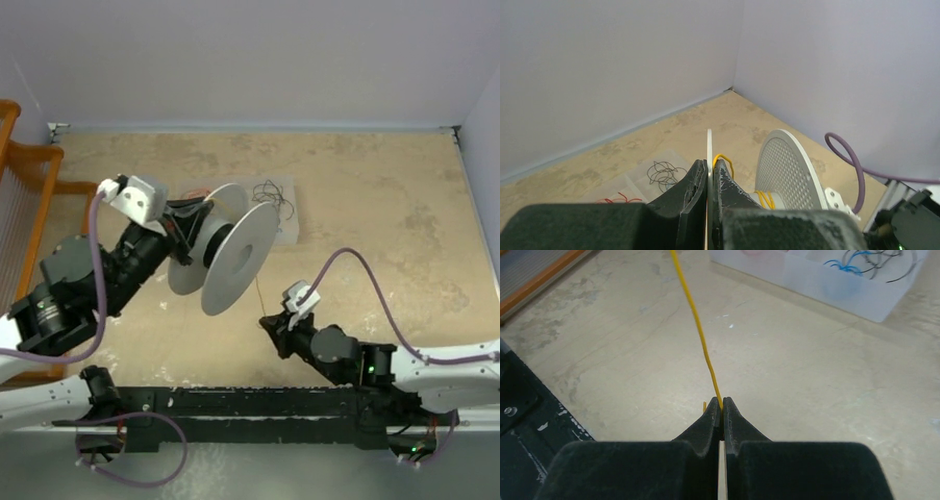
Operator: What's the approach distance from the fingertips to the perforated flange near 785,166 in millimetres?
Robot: 13
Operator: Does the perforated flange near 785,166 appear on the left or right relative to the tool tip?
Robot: right
